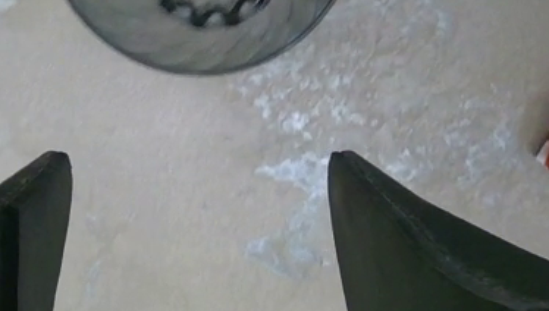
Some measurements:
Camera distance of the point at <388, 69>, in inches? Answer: roughly 9.7 in
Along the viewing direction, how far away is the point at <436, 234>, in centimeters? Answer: roughly 9.8 cm
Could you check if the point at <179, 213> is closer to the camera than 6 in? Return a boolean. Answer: false
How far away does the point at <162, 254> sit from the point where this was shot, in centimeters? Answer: roughly 26.9 cm
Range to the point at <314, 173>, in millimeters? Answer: roughly 261 mm
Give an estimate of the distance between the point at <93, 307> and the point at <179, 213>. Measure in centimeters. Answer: roughly 6.0 cm
